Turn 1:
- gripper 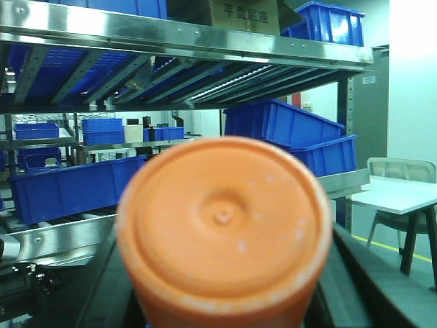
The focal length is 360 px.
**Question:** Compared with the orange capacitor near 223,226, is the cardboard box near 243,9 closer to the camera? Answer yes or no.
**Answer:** No

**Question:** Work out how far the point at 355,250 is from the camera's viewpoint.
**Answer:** 9.1 centimeters

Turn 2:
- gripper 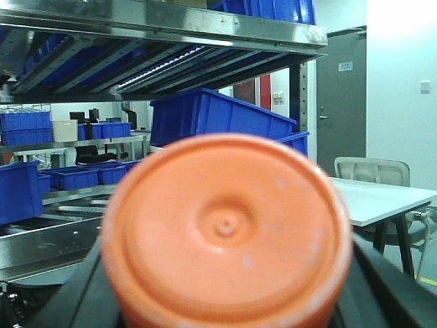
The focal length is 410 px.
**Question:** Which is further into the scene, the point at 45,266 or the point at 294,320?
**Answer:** The point at 45,266

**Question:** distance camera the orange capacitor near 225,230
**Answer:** 8.1 centimeters

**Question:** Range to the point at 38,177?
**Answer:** 135.3 centimeters

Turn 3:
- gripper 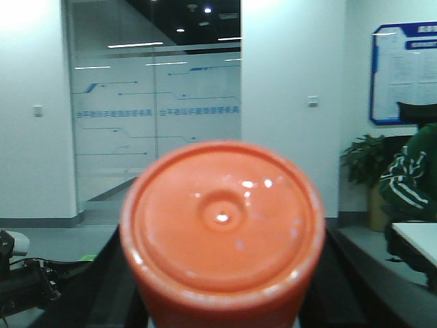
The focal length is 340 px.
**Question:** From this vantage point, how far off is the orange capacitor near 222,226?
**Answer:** 8.4 centimeters

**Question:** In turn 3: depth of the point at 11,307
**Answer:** 44.3 centimeters

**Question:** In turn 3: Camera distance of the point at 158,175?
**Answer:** 9.4 centimeters

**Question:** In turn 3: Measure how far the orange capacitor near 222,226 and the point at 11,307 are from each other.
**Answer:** 48.4 centimeters

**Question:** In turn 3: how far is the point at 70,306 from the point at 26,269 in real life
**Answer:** 47.1 centimeters

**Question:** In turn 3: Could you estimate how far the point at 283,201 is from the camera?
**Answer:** 8.8 centimeters

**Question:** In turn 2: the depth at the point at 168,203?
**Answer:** 8.3 centimeters

